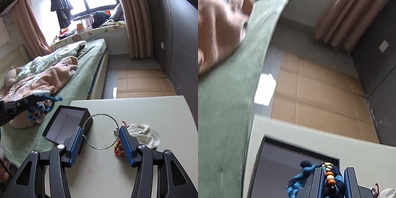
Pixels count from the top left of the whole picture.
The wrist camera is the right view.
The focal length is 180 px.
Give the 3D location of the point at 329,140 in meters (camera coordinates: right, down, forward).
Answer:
(0.060, 0.076, 0.319)

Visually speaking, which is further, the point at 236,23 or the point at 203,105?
the point at 236,23

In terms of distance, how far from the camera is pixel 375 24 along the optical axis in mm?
1470

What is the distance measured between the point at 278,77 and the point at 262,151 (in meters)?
0.93

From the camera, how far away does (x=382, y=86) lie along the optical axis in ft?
3.84

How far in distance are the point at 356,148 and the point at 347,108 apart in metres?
0.85

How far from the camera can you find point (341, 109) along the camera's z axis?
1.12m

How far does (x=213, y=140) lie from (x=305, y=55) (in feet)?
4.14

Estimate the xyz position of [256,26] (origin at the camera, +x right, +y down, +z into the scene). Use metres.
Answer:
(-0.130, -0.225, 0.516)

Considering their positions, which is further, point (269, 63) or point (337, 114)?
point (269, 63)

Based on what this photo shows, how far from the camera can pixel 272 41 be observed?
1.39 m

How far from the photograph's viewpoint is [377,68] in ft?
4.21

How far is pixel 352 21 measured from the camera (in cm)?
143.3

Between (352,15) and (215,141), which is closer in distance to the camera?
(215,141)

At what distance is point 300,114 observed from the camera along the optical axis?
961mm

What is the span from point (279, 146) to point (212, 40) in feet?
0.85

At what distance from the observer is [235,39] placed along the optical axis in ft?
1.24
